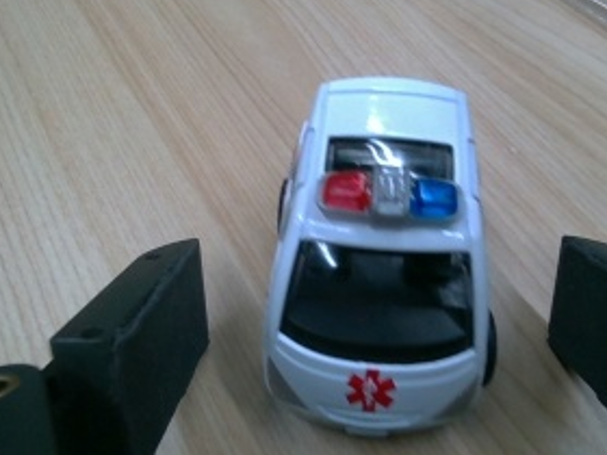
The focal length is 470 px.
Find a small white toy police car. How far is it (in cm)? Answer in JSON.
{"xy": [380, 334], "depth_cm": 8.3}
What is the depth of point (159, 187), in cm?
12.4
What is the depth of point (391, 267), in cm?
8.5
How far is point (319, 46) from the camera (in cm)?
15.1
